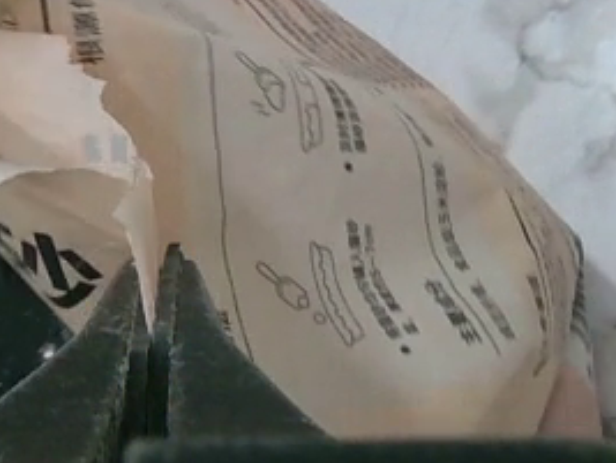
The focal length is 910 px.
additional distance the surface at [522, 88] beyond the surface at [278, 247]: 16.6 cm
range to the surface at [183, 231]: 15.4 cm
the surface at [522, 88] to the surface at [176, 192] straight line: 21.3 cm
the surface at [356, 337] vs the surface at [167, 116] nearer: The surface at [167, 116]
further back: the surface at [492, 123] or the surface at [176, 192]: The surface at [492, 123]
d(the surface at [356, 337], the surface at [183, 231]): 4.5 cm
